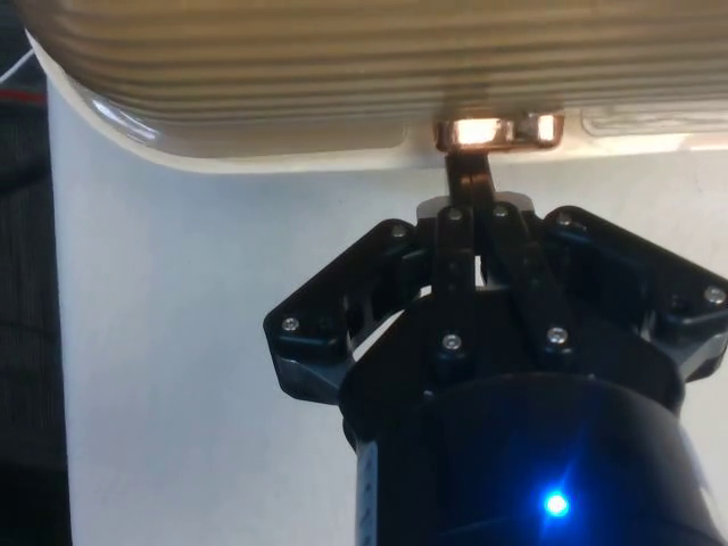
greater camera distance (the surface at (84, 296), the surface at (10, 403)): the surface at (10, 403)
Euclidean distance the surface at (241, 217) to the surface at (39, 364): 47.1 in
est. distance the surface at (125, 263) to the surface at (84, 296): 1.6 in
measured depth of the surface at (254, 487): 20.5 in
